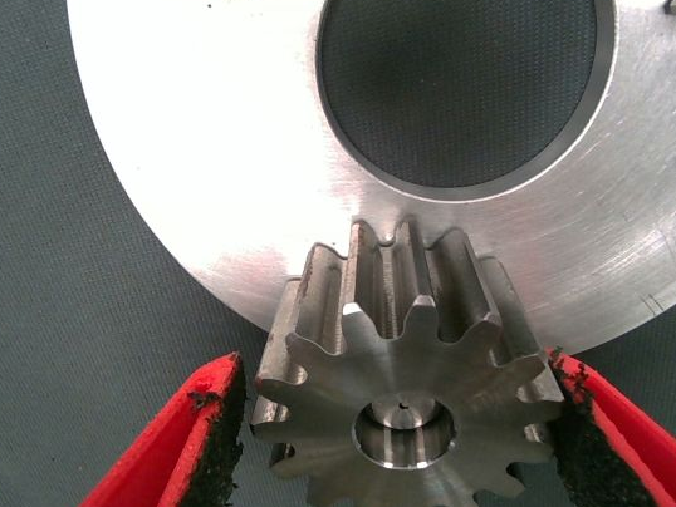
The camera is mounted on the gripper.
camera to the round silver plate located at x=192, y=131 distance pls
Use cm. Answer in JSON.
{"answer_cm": 9.2}
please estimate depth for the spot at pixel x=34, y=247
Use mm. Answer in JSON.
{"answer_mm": 115}
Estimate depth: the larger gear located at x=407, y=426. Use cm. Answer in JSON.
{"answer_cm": 8.7}
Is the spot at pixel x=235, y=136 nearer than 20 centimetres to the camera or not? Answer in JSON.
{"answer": true}
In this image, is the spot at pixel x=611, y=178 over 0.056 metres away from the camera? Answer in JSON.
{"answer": true}
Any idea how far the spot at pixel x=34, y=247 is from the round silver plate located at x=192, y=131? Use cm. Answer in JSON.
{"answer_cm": 5.5}
